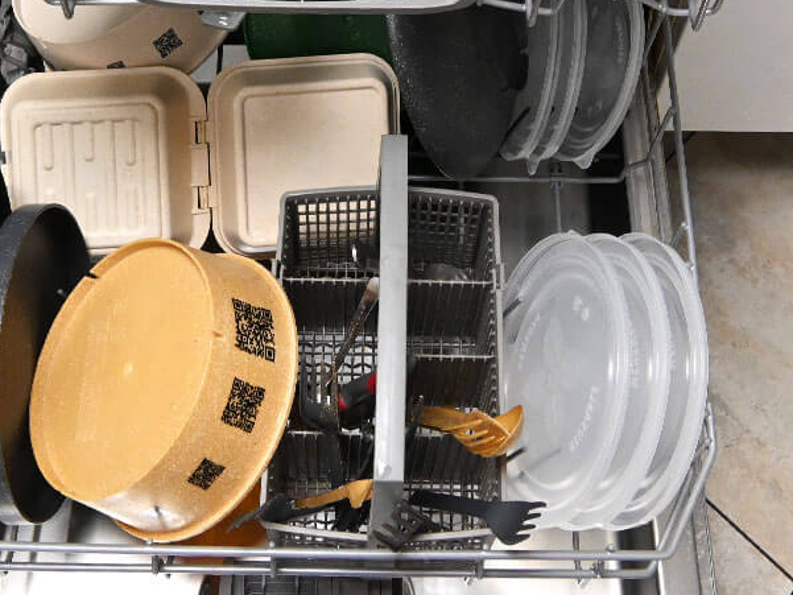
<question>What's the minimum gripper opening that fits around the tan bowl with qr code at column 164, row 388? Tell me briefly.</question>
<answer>I'd estimate 0.175 m.</answer>
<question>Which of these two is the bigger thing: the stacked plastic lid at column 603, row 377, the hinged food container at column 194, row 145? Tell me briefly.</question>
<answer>The hinged food container is bigger in reality.</answer>
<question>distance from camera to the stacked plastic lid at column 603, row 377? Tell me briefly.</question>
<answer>About 1.142 m from the camera.</answer>
